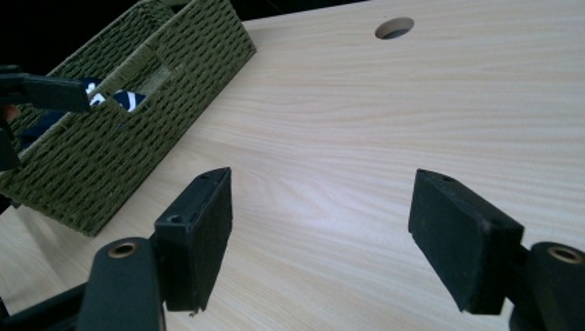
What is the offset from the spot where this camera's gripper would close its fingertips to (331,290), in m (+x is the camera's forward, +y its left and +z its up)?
(0.106, -0.020, -0.085)

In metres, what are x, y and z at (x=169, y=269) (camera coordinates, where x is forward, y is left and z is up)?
(0.069, 0.029, -0.024)

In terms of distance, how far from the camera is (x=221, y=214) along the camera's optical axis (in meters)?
0.09

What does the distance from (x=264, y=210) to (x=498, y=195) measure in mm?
193

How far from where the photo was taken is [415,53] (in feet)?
1.12

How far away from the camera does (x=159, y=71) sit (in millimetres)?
639

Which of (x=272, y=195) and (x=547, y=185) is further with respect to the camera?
(x=272, y=195)

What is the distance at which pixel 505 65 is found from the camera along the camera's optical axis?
0.914 ft

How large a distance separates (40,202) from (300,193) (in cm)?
28.7

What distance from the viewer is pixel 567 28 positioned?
0.907 feet

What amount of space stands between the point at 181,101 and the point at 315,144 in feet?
0.74

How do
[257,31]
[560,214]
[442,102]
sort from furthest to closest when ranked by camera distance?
[257,31] → [442,102] → [560,214]

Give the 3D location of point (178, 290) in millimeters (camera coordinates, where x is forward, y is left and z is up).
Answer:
(70, 27, -30)

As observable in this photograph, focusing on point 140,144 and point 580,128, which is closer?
point 580,128

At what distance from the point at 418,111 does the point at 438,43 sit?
10.8cm

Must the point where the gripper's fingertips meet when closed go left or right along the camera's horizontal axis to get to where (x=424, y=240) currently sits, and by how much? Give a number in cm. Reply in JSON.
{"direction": "right", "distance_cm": 3.2}

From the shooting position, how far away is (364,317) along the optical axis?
7.81 inches

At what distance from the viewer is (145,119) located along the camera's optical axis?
39.5 cm

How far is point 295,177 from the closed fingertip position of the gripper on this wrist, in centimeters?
18.9

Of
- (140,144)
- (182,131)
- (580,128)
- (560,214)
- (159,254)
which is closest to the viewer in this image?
(159,254)

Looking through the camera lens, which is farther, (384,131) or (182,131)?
(182,131)

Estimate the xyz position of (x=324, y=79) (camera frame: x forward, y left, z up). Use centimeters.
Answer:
(38.3, -4.2, 11.0)

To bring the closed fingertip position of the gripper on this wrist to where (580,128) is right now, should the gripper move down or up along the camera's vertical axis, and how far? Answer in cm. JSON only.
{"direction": "up", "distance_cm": 3.3}

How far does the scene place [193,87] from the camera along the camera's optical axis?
17.36 inches

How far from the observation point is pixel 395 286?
0.666 feet

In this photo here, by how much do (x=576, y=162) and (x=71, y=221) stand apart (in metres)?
0.48
